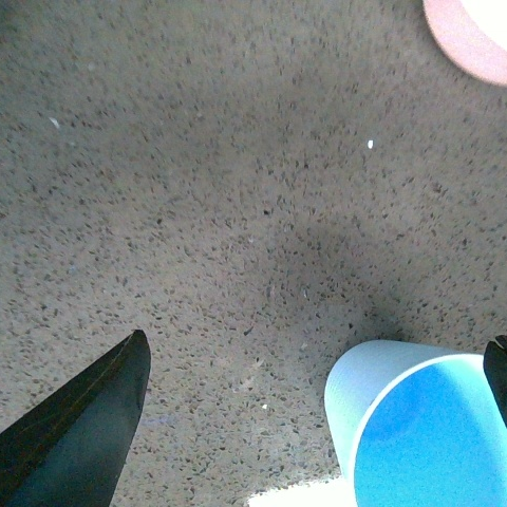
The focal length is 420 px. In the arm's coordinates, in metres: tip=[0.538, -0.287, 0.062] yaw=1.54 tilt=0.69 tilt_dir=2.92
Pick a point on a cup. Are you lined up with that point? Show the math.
Cup: pixel (420, 435)
Going straight down, the gripper lands at: (254, 335)
Gap right in the image: about 0.081 m
Gap up in the image: about -0.047 m
Image right, in the arm's axes = (cos(yaw), sin(yaw)) = (cos(1.54), sin(1.54)) = (0.031, 1.000)
Image up, in the arm's axes = (-sin(yaw), cos(yaw)) = (-1.000, 0.031)
Move = gap right * image right + gap up * image up = 0.081 * (0.031, 1.000) + (-0.047) * (-1.000, 0.031) = (0.050, 0.080) m
Goal = tip + move = (0.538, -0.287) + (0.050, 0.080) = (0.588, -0.207) m
Length of the move = sqrt(0.050^2 + 0.080^2) = 0.094 m
Lined up (within 0.02 m)? 0.094 >= 0.02, so no
